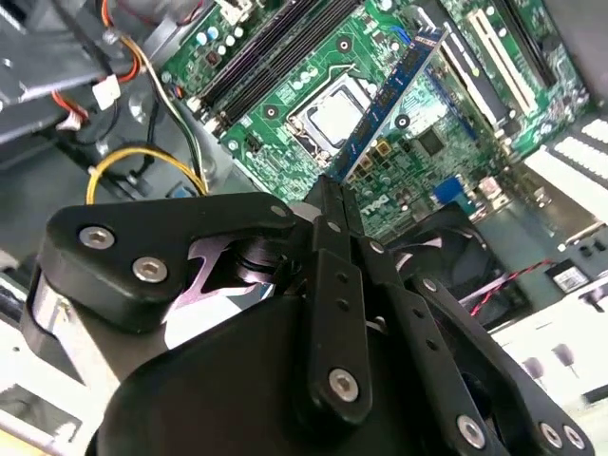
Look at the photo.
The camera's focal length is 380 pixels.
Measured from the camera, point 411,98 is 293 millimeters away.
Measured from the camera, point 506,150 is 238 millimeters away.
Measured from the camera, point 580,263 is 206 millimeters away.
Measured from the camera, point 276,119 is 306 millimeters away.
Measured from the camera, point 481,173 is 314 millimeters away.
Measured from the camera, point 582,45 is 254 millimeters away.
The camera is separated from point 407,194 by 332 millimeters.
